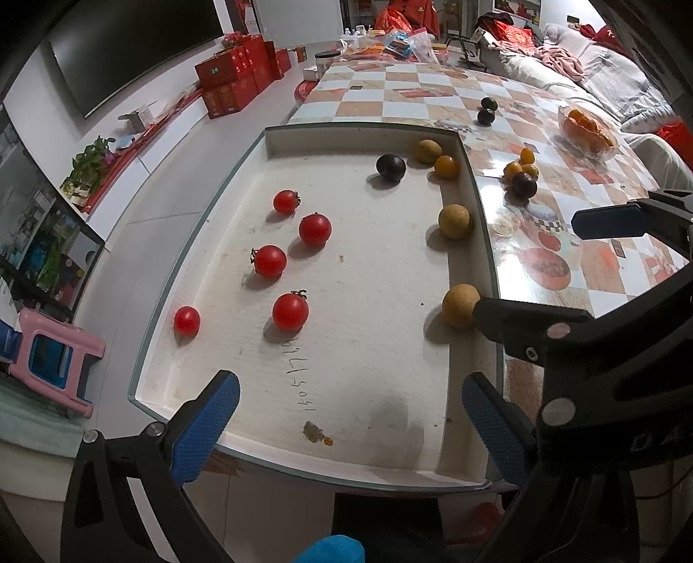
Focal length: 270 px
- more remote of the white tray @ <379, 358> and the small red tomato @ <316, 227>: the small red tomato
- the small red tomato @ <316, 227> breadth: 0.02 meters
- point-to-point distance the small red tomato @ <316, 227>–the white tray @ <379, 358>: 0.10 meters
